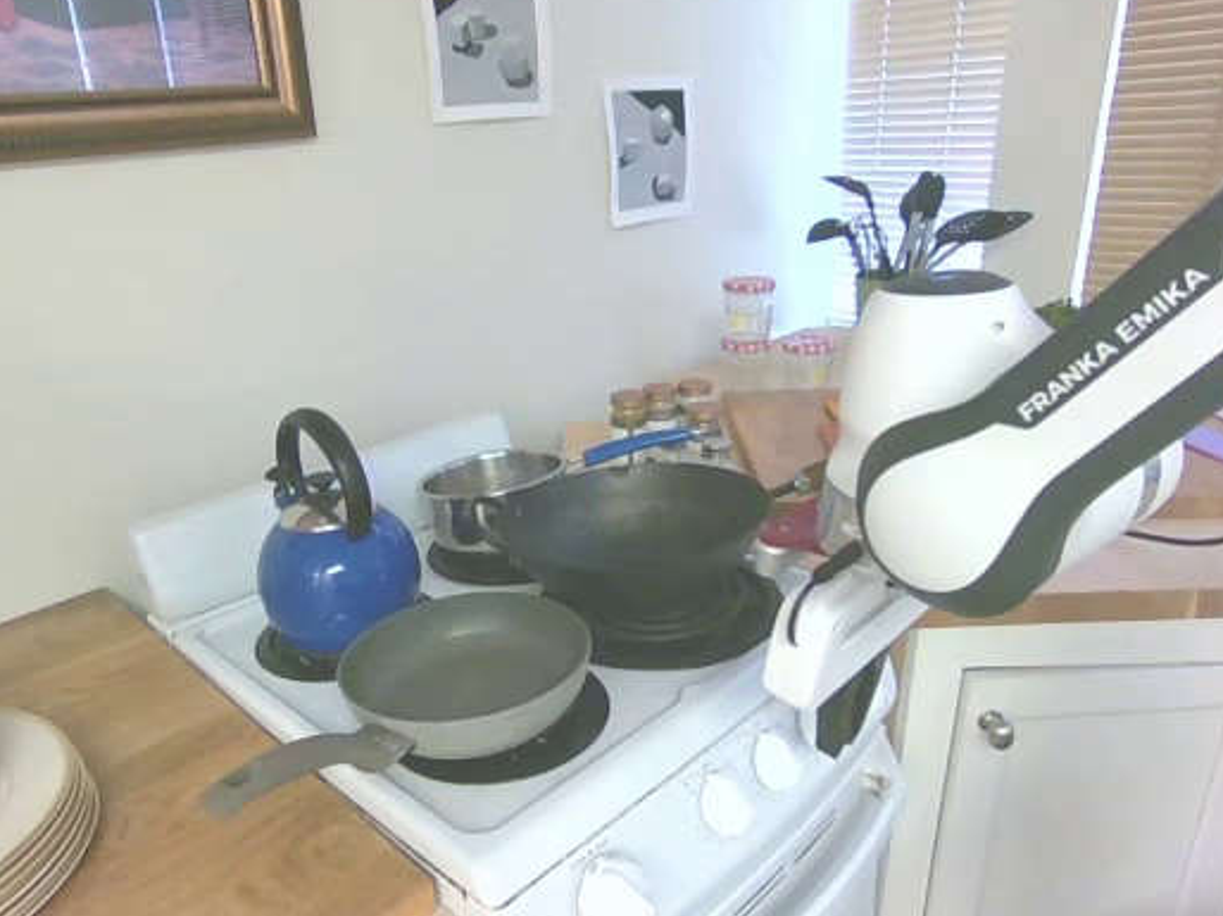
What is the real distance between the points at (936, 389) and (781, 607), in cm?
15.5
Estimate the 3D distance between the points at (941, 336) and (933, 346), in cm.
0.6
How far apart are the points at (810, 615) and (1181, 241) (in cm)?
27.8
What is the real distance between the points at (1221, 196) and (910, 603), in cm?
34.9
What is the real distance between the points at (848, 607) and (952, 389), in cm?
14.0
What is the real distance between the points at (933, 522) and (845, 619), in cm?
15.1
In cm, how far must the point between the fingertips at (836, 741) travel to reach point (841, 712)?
4.3
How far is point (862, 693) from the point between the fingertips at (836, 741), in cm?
5.6
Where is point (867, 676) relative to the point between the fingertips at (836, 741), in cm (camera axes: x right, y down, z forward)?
0.7, -5.6, -4.2
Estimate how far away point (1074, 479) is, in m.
0.385
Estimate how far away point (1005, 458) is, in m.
0.402
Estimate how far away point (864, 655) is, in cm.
61.0
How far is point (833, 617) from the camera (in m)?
0.552
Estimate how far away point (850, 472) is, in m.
0.566
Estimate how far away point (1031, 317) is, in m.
0.495
